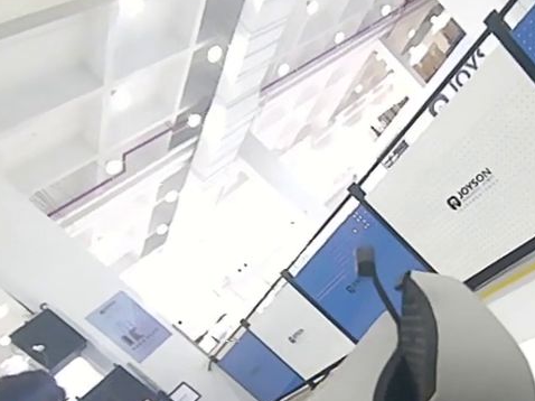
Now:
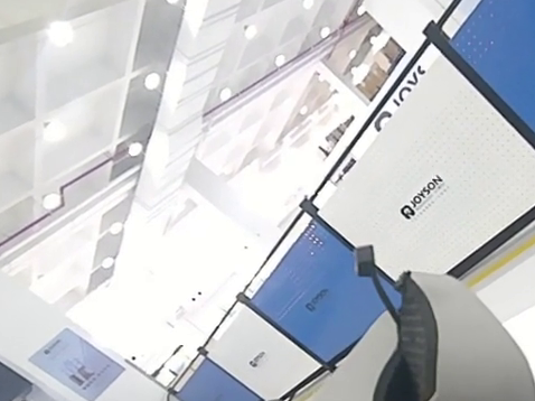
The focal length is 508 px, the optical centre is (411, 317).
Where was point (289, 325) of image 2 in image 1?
[328, 305]
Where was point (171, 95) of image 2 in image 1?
[232, 69]
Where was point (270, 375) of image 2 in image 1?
[307, 352]
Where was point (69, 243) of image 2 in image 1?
[128, 208]
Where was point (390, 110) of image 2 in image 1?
[446, 95]
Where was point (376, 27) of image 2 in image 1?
[437, 7]
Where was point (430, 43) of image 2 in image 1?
[490, 32]
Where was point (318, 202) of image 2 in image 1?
[366, 186]
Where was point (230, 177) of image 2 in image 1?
[282, 152]
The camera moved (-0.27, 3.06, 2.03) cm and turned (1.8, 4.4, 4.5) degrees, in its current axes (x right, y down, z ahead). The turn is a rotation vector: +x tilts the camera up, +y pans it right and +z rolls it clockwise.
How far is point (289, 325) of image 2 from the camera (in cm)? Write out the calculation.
In image 1: (328, 305)
Lens distortion: small
Without the rotation = (328, 305) rotated by (-1.8, -4.4, -4.5) degrees = (287, 329)
Parallax in y = 329 - 325 = 4 px, too small to triangulate
Depth by eye ≈ 386.1 cm
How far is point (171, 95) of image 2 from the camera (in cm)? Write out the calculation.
In image 1: (232, 69)
Lens distortion: small
Without the rotation = (232, 69) rotated by (-1.8, -4.4, -4.5) degrees = (171, 97)
Parallax in y = 97 - 95 = 2 px, too small to triangulate
Depth by eye ≈ 762.4 cm
